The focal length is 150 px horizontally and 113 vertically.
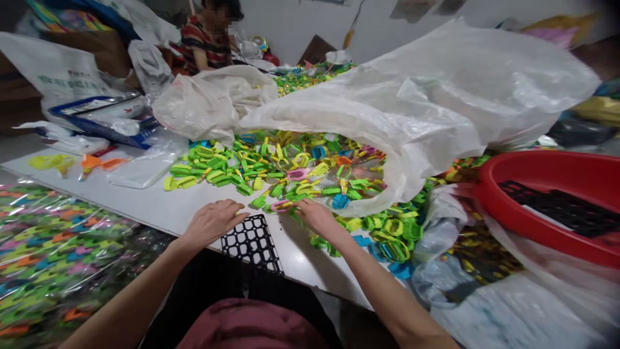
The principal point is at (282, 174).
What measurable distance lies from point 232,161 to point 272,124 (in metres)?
0.21

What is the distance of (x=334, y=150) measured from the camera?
52.7cm

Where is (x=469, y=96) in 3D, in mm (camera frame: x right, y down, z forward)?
(448, -247, 360)

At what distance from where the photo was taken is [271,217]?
1.398ft

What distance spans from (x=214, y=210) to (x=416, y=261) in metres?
0.50

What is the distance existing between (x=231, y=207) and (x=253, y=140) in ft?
1.28

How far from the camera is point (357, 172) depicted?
47.2cm

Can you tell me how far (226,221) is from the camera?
0.28m

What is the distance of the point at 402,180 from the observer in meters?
0.38

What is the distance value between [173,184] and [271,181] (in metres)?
0.30

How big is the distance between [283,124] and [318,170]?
22.0 cm

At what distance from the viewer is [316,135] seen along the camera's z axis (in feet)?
1.74

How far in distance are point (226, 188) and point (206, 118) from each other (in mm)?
300

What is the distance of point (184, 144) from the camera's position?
50.4cm

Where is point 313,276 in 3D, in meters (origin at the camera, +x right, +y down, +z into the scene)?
(0.069, 0.302, 0.334)

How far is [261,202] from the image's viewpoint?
454mm

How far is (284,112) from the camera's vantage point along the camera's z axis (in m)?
0.47

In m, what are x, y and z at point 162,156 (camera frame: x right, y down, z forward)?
(-0.409, -0.081, 0.515)
